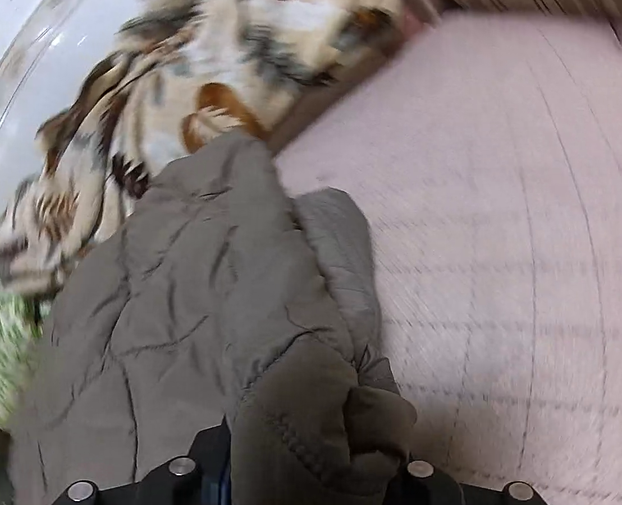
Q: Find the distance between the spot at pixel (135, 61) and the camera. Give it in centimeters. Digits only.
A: 46.3
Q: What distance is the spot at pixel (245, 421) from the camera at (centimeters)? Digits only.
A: 7.3
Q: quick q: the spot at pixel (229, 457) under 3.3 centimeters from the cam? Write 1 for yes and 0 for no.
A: 0
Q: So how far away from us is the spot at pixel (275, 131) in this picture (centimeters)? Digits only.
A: 43.2
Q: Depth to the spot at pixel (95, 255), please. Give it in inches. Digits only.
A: 10.2
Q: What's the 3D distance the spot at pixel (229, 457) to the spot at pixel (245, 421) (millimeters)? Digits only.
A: 14
